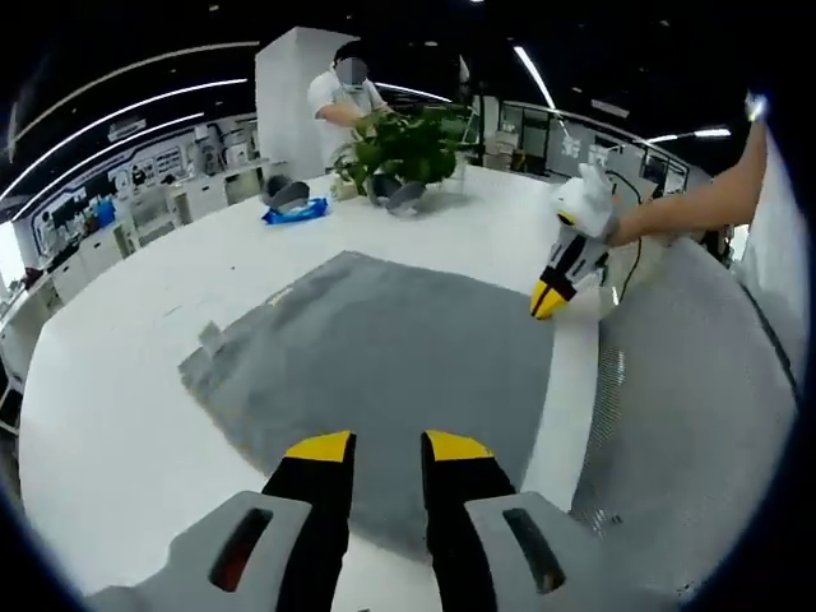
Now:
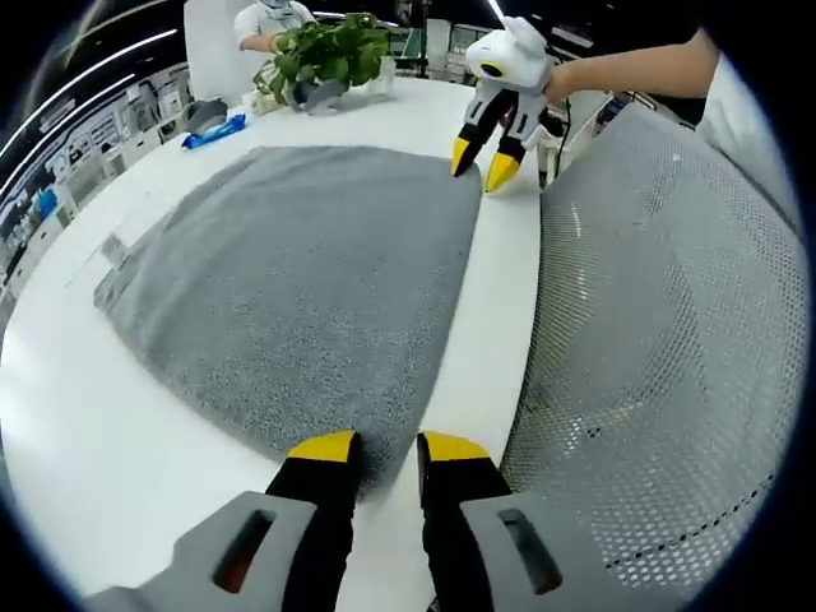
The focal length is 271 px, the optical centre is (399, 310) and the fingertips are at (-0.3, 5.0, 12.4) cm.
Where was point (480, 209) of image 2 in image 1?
[552, 351]
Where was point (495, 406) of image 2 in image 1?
[554, 499]
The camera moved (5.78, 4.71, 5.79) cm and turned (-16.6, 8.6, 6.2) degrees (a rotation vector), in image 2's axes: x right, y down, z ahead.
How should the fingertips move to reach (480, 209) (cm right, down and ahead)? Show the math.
Same point in image 1: (552, 351)
Lens distortion: too large to triangulate
Depth ~ 24.4 cm
Right of the camera ~ 7.9 cm
Down from the camera ~ -9.8 cm
Offset = (right, down, depth) - fingertips = (7.9, -9.8, 24.4) - (-0.3, 5.0, 12.4) = (8.2, -14.8, 12.0) cm
Between the fingers? no
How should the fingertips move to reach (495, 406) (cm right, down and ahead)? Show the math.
Same point in image 1: (554, 499)
Lens distortion: too large to triangulate
Depth ~ 13.4 cm
Right of the camera ~ 5.2 cm
Down from the camera ~ 5.2 cm
Offset = (right, down, depth) - fingertips = (5.2, 5.2, 13.4) - (-0.3, 5.0, 12.4) = (5.5, 0.2, 1.0) cm
Between the fingers? no
